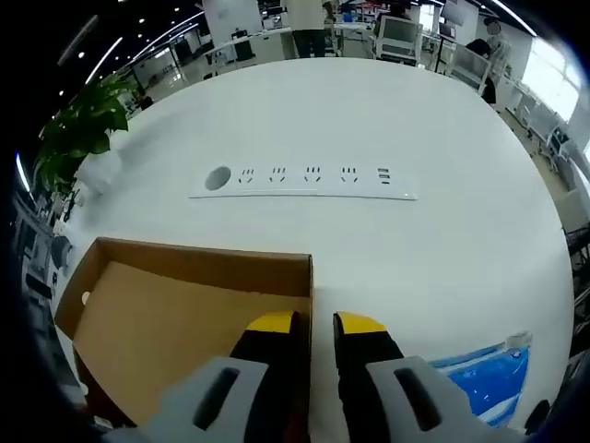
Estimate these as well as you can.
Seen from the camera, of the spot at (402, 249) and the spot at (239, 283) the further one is the spot at (402, 249).
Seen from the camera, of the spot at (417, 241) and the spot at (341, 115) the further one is the spot at (341, 115).
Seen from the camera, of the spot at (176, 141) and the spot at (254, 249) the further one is the spot at (176, 141).
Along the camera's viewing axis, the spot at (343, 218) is 187 mm out.
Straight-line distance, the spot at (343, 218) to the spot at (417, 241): 77 mm.
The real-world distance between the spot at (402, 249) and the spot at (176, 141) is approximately 438 mm.
